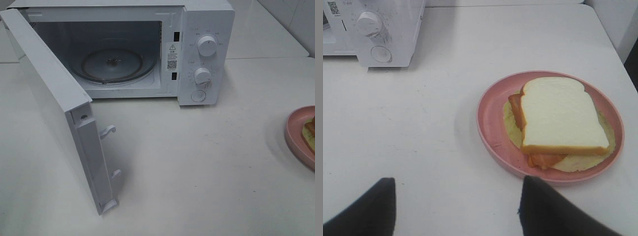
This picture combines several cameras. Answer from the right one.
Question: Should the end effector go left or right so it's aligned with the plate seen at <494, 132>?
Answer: Relative to the gripper, the plate seen at <494, 132> is on the right.

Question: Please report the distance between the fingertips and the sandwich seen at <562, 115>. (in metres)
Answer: The separation between the fingertips and the sandwich seen at <562, 115> measures 0.305 metres.

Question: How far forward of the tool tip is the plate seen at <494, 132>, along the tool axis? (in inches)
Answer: The along-axis distance from the fingertips to the plate seen at <494, 132> works out to 11.5 inches.

